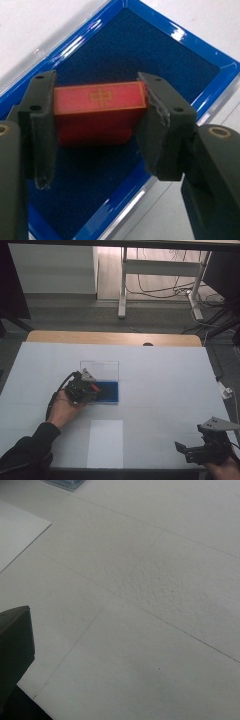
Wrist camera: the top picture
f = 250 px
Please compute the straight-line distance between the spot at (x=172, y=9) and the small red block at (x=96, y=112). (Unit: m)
0.114
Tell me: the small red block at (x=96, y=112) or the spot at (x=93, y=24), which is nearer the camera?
small red block at (x=96, y=112)
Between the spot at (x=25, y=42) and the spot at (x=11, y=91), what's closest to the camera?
spot at (x=11, y=91)
